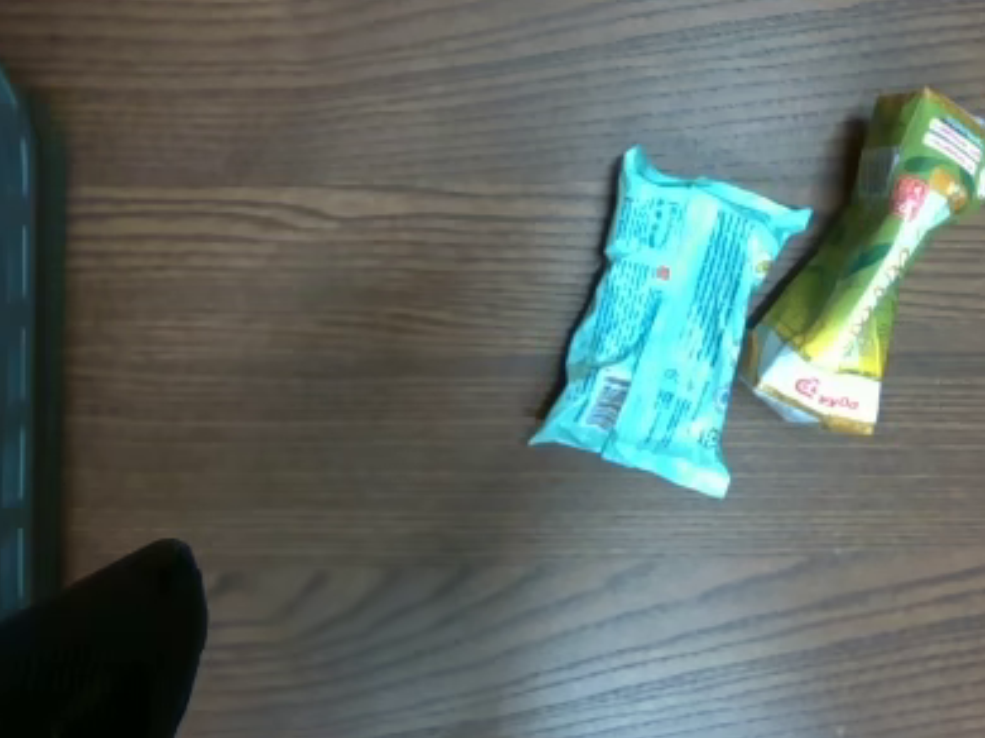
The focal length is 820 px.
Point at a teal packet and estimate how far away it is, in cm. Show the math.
Pixel: (698, 236)
Endpoints: (628, 464), (720, 183)
Span in the image = √((720 − 628)² + (464 − 183)²) = 296 px
Physical span ≈ 12.0 cm
Distance = focal length × physical span / span in the image = 820 × 12.0 / 296 = 33.2 cm
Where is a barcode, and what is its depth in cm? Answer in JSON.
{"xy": [612, 385], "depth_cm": 32.8}
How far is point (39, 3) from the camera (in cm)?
33.1
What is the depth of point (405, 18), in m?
0.341
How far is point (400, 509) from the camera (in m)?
0.352
